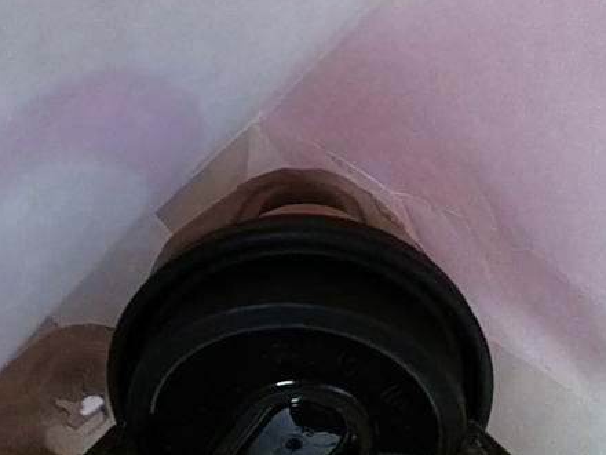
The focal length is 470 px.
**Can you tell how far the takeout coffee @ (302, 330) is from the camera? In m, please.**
0.079

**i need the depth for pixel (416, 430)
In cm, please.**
8.2

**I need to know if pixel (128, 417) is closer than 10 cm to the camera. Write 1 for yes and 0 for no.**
1

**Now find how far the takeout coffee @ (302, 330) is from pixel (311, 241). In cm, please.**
1.7

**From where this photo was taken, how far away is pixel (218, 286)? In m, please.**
0.084

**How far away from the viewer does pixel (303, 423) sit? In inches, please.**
3.3

